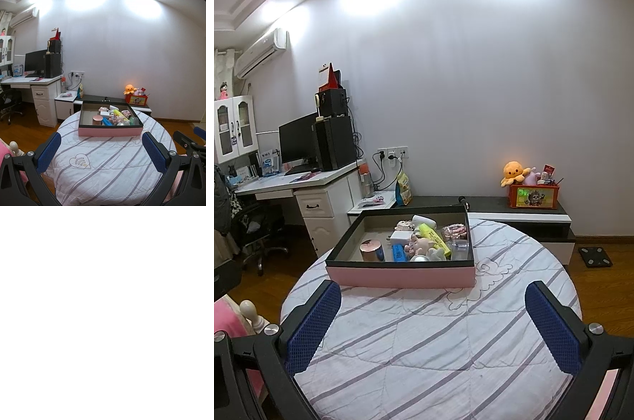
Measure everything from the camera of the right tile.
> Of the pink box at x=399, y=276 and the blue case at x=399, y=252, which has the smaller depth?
The pink box.
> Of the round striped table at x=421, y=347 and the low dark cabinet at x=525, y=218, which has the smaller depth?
The round striped table.
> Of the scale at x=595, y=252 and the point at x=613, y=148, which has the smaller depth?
The point at x=613, y=148.
